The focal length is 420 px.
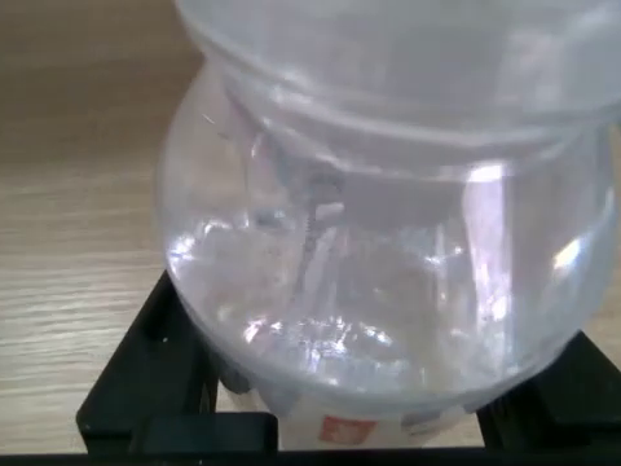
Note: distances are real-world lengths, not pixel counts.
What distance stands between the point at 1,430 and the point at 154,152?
7.55 inches

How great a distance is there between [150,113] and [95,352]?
17.2 cm

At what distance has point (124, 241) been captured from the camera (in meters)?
0.272

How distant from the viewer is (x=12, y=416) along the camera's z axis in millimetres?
232

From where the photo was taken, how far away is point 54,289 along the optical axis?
25.9cm

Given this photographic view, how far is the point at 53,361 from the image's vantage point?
24.3cm

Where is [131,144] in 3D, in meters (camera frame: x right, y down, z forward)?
(-0.129, -0.064, 0.299)

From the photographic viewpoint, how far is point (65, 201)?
28.2 cm

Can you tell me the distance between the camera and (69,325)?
25.1cm

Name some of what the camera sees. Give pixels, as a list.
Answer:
- clear water bottle [399,234]

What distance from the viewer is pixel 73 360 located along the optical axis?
0.244m

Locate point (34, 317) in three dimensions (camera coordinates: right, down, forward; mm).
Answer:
(-170, 52, 252)

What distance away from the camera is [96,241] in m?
0.272

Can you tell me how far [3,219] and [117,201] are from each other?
76mm

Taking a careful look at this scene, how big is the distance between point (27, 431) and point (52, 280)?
0.087 meters
